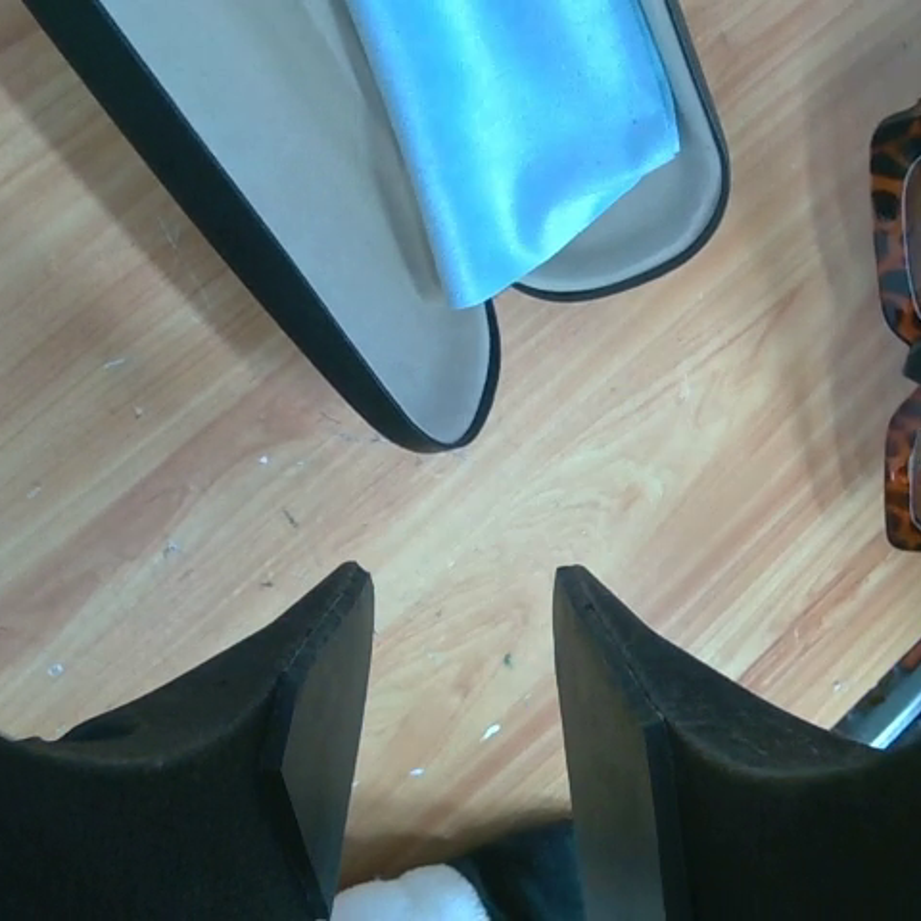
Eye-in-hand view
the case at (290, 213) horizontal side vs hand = left
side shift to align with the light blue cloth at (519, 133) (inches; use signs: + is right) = 0.4
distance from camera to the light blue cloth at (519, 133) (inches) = 6.8
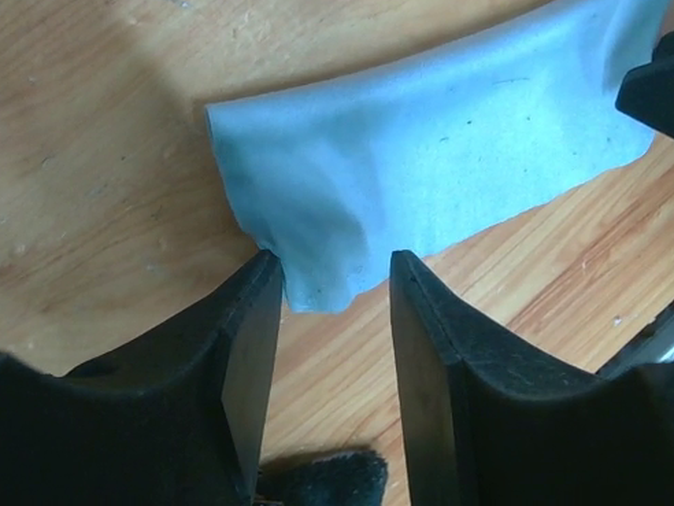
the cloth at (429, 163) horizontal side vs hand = right
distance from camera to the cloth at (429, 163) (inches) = 6.3
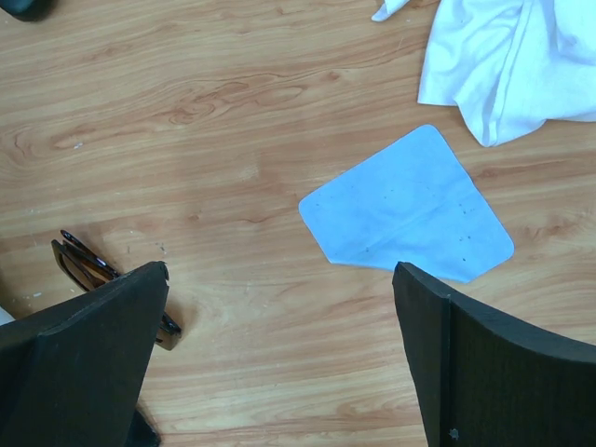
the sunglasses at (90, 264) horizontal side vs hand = left
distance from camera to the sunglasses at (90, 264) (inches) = 14.4
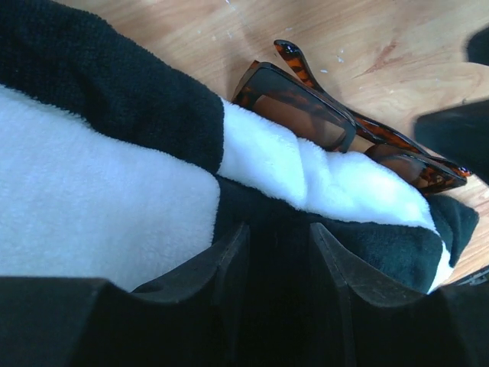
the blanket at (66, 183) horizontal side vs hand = left
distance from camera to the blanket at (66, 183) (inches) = 3.7
